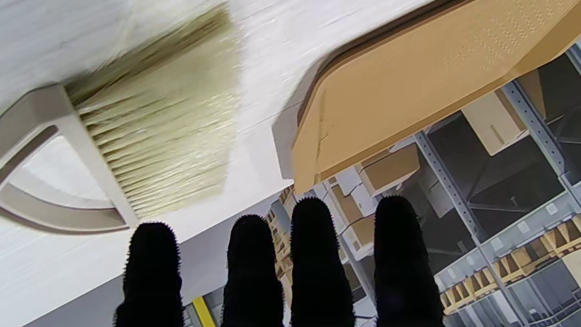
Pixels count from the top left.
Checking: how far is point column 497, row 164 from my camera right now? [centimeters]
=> 61.6cm
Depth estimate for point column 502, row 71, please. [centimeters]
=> 44.5cm
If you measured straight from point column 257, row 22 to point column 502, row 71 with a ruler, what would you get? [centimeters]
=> 38.0cm
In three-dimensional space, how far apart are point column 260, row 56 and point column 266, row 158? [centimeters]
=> 13.7cm
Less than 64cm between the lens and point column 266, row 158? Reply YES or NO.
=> YES
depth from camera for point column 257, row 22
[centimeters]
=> 17.9cm
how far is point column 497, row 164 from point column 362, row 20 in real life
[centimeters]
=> 50.5cm
